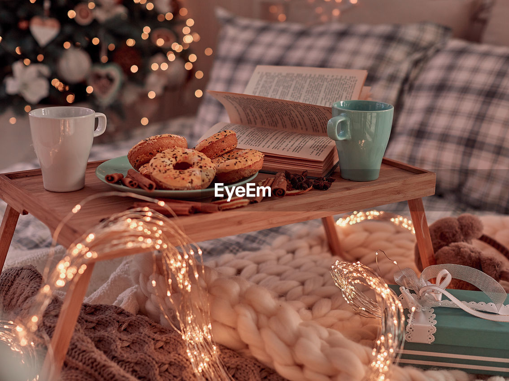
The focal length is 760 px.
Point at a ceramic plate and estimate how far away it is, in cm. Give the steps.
Position in the image: (125, 166)
Opposite edges: (96, 172), (254, 178)
Size in pixels = sqrt((254 - 96)**2 + (178 - 172)**2) = 158 px
True size ~ 19.9 cm
Depth = focal length * true size / size in pixels = 760 * 19.9 / 158 = 95.7 cm
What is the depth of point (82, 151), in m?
0.930
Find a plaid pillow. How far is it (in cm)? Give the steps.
Position in the image: (318, 50)
Opposite edges: (215, 62), (445, 40)
Size in pixels = sqrt((445 - 215)**2 + (62 - 40)**2) = 231 px
True size ~ 49.5 cm
Depth = focal length * true size / size in pixels = 760 * 49.5 / 231 = 162.9 cm
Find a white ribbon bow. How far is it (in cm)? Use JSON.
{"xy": [444, 280], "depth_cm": 98.2}
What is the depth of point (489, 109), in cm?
138.1
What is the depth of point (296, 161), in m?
1.038
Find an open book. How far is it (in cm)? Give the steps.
Position in the image: (290, 115)
Opposite edges: (201, 138), (369, 93)
Size in pixels = sqrt((369 - 201)**2 + (138 - 93)**2) = 174 px
True size ~ 25.1 cm
Depth = focal length * true size / size in pixels = 760 * 25.1 / 174 = 109.6 cm
